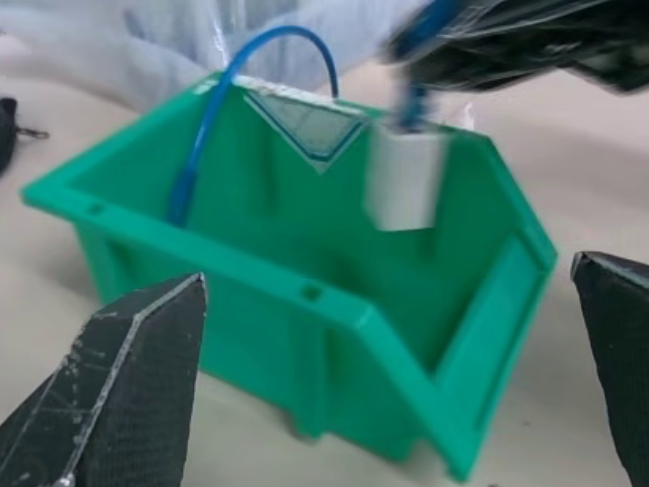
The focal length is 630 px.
Question: Which is farther from the spot the photo was taken from, the white coupler at pixel (401, 177) or the point at (297, 318)? Answer in JSON.
Answer: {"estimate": "white coupler at pixel (401, 177)"}

Question: Which of the point at (190, 19) and the point at (493, 291) is the camera farther from? Answer in JSON.
Answer: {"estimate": "point at (190, 19)"}

Question: Report the depth value at the point at (416, 143). Use meters. Answer in JSON.
Answer: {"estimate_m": 0.219}

Question: What distance separates the point at (60, 87) from the camera? Use meters. Answer in JSON.
Answer: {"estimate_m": 0.475}

